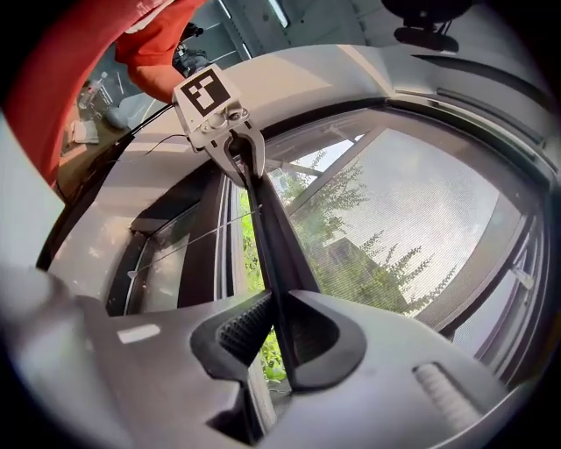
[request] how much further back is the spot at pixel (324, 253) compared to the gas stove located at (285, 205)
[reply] The camera can't see the gas stove from here.
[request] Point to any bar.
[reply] (273, 237)
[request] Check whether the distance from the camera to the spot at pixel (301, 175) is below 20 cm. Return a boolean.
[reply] false
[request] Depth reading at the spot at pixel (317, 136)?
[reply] The depth is 44.0 cm.
